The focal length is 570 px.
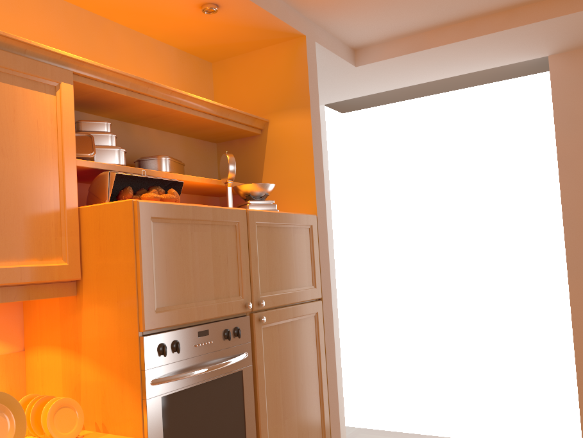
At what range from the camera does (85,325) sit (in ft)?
6.19

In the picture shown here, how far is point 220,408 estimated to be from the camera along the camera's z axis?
6.71 feet

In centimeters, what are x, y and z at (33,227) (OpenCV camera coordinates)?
(-81, 3, 177)

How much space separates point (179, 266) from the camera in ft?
6.35

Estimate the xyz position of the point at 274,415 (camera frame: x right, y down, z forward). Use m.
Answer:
(-0.07, 0.81, 2.35)

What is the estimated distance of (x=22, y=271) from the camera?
1.71 meters

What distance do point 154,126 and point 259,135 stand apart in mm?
571

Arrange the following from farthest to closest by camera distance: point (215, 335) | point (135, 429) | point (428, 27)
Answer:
1. point (428, 27)
2. point (215, 335)
3. point (135, 429)

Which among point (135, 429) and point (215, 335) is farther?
point (215, 335)

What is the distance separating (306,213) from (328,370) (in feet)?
2.56

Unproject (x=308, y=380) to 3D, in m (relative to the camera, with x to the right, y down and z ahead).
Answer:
(0.08, 0.75, 2.62)

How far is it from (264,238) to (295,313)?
40 cm

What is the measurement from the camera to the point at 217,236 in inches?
83.7

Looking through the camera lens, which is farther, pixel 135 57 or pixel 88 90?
pixel 135 57

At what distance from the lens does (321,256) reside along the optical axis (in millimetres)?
2814

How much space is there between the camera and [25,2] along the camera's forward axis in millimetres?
2193

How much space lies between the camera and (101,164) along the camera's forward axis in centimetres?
206

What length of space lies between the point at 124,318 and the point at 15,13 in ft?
4.11

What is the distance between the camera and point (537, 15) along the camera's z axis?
2.90m

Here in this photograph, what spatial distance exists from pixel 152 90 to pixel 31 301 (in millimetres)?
931

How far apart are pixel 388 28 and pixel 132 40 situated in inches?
53.7

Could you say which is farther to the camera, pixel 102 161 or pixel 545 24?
pixel 545 24

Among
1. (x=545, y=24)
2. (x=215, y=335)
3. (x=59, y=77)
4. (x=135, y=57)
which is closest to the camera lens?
(x=59, y=77)
